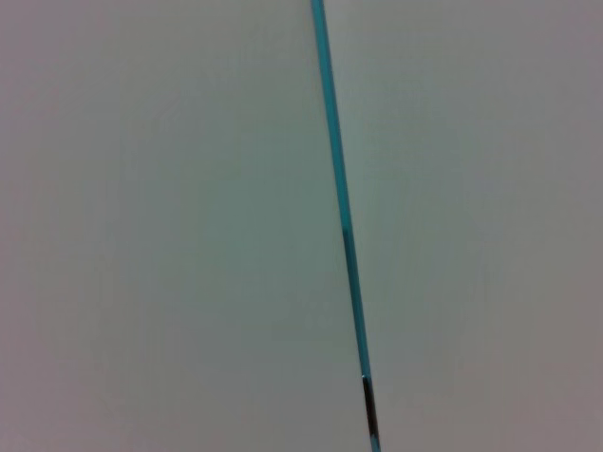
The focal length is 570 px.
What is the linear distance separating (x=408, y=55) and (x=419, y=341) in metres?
0.177

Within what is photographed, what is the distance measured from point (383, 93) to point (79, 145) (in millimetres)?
179

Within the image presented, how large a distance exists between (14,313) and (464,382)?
11.33 inches

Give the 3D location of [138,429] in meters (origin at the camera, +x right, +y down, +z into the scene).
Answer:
(-0.107, 0.134, 0.382)

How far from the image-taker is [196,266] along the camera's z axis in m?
0.357

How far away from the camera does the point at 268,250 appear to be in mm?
355

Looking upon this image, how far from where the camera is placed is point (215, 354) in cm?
37.1

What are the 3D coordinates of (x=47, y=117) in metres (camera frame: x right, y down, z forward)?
(-0.146, -0.062, 0.335)

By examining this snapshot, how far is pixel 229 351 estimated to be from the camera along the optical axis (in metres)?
0.371

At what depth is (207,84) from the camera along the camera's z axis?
333 millimetres

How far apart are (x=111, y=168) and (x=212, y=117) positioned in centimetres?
6.7

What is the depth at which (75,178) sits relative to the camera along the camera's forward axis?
34.4 centimetres

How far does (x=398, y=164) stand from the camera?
34.3 cm

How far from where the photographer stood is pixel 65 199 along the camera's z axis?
1.138ft

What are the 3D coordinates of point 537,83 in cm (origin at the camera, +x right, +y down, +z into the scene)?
(13.4, -8.1, 32.8)

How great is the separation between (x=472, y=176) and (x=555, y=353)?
0.424 feet

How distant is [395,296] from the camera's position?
14.31 inches

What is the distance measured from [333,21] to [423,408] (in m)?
0.251
